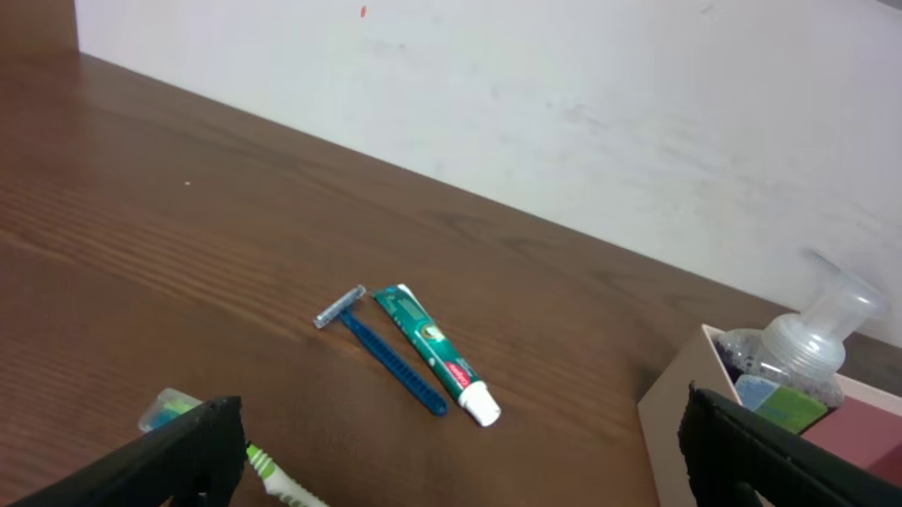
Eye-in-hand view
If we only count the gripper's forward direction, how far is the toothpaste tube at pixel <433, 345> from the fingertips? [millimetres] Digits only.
198

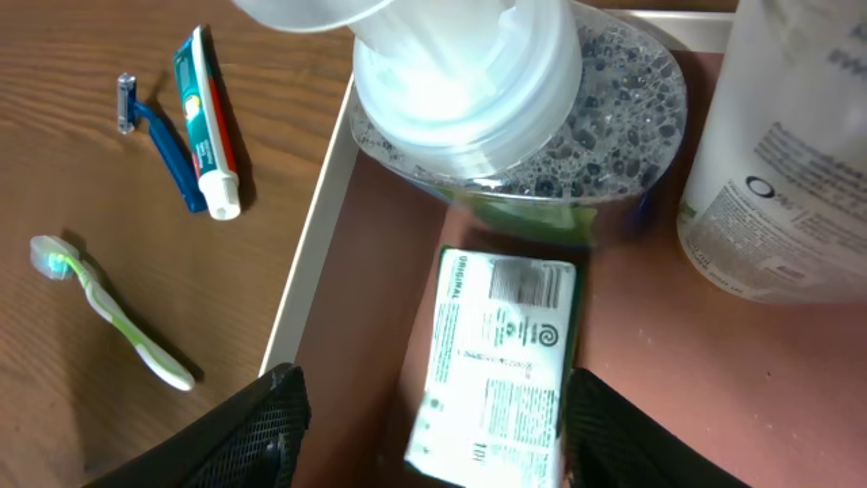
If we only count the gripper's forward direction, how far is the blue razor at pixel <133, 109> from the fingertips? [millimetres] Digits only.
238

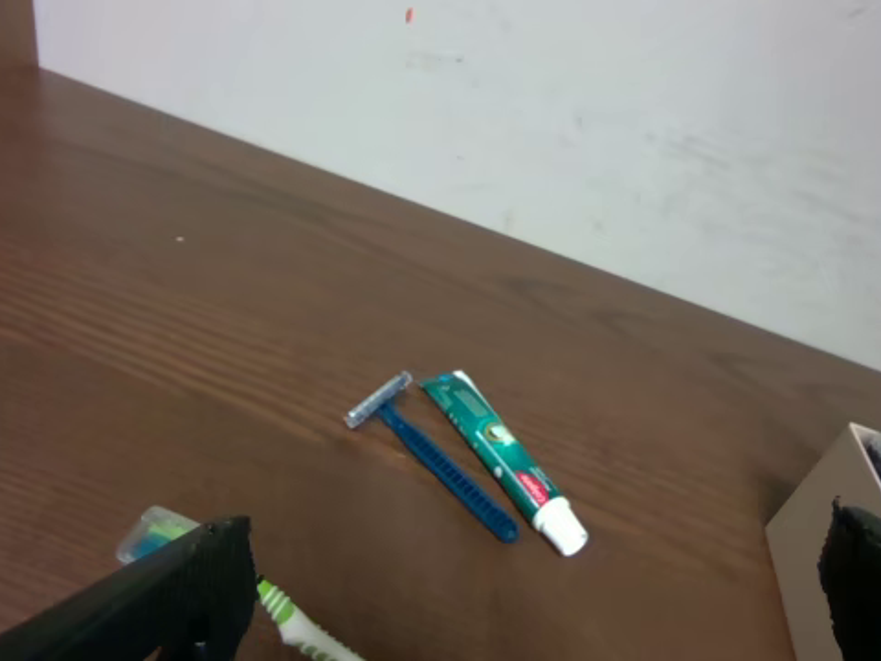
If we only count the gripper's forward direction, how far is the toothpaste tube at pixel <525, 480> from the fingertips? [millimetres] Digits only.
180

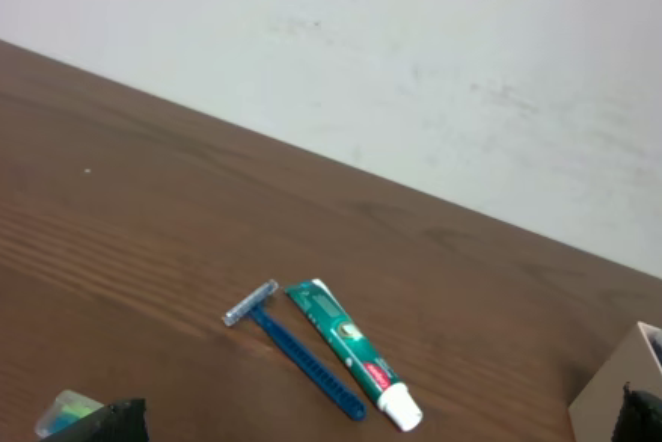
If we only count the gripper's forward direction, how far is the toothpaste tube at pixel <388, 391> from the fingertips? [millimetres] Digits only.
164

